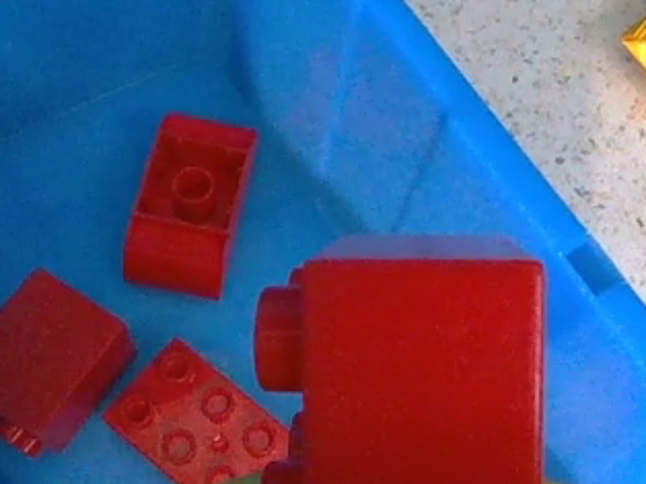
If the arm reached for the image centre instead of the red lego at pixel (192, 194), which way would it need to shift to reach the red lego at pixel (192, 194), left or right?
left
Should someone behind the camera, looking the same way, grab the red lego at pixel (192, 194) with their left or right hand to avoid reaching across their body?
left
